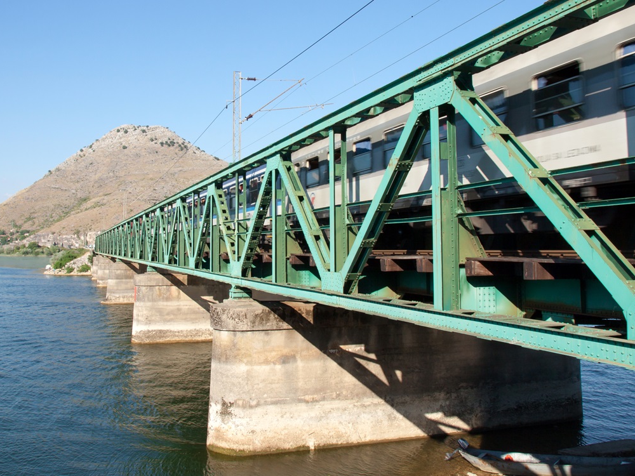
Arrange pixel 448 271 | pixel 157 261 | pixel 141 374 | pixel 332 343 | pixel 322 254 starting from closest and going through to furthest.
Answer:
1. pixel 448 271
2. pixel 322 254
3. pixel 332 343
4. pixel 141 374
5. pixel 157 261

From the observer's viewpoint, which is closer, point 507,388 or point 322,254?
point 322,254

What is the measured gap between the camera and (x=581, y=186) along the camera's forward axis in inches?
316

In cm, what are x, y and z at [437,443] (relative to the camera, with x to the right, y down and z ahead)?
(338, 584, 1602)

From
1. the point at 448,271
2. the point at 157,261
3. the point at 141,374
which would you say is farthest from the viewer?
the point at 157,261

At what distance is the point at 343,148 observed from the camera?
11378 mm

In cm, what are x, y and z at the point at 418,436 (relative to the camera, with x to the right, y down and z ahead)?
(289, 577, 1629)

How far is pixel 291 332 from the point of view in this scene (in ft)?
52.1

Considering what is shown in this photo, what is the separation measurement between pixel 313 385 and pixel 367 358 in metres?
1.83

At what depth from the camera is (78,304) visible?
164 feet

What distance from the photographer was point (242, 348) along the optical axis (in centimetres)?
1556

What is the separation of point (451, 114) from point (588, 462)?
10.1 metres

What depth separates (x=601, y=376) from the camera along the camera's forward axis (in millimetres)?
24106

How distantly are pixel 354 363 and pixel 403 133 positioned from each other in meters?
9.26

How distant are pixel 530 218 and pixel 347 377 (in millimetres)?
8709

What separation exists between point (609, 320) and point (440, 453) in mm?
7140

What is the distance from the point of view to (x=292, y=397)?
1545cm

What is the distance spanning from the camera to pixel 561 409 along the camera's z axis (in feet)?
59.2

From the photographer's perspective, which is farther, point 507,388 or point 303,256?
point 507,388

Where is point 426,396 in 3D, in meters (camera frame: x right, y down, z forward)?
(3.19, 4.69, 16.59)

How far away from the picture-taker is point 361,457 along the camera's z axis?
1501 centimetres

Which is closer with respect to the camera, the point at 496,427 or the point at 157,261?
the point at 496,427

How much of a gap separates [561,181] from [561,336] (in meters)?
2.88
